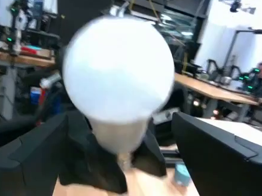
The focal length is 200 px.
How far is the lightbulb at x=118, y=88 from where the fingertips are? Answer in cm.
approximately 2.8 cm

